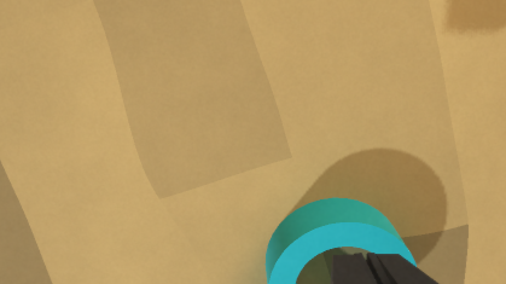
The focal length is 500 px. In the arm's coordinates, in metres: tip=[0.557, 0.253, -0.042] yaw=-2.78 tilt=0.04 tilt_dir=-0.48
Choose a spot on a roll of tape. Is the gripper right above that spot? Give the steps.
Roll of tape: at (309, 239)
Spot straight below the gripper: (324, 185)
Error right in the image ≈ -0.007 m
Error up in the image ≈ -0.011 m
Image right, in the arm's axes = (cos(yaw), sin(yaw)) = (cos(-2.78), sin(-2.78)) = (-0.935, -0.354)
Image up, in the arm's axes = (-sin(yaw), cos(yaw)) = (0.354, -0.935)
Move = error right × image right + error up × image up = -0.007 × (-0.935, -0.354) + (-0.011) × (0.354, -0.935) = (0.003, 0.013) m
New position = tip + move = (0.557, 0.253) + (0.003, 0.013) = (0.560, 0.266) m
Length of the move = √(0.003² + 0.013²) = 0.013 m
Lined up (within 0.02 m)? 0.013 < 0.02, so yes
